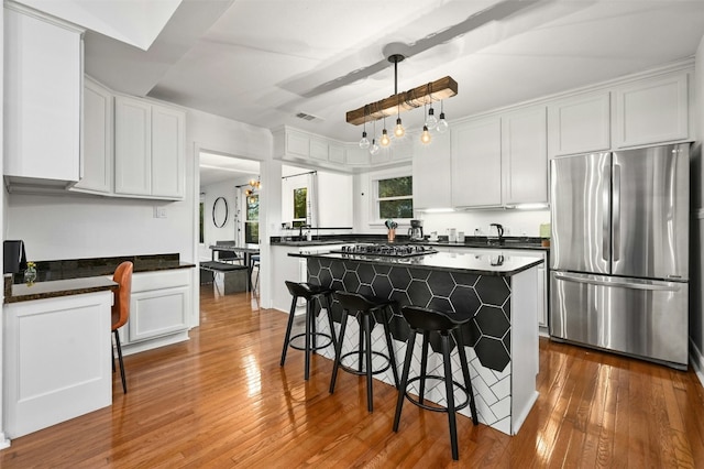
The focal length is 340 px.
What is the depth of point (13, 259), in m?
2.145
